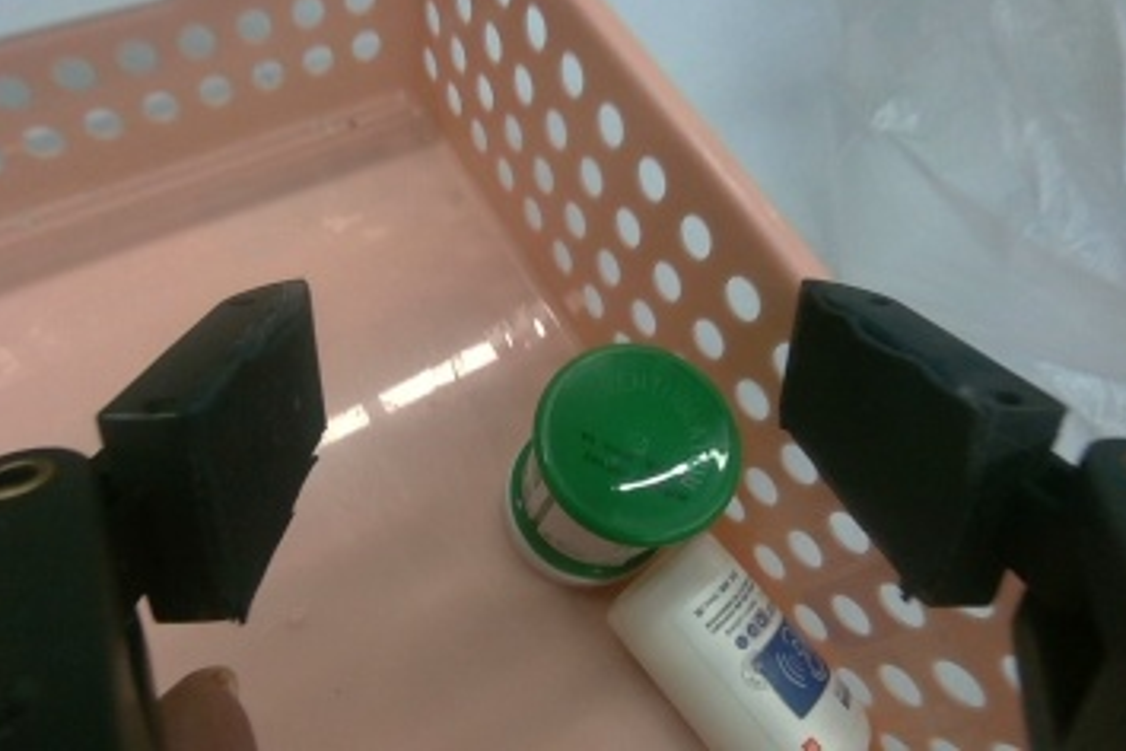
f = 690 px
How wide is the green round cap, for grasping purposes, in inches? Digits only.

1.5

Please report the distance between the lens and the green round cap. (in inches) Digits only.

5.0

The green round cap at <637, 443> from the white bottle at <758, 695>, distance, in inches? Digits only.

2.2

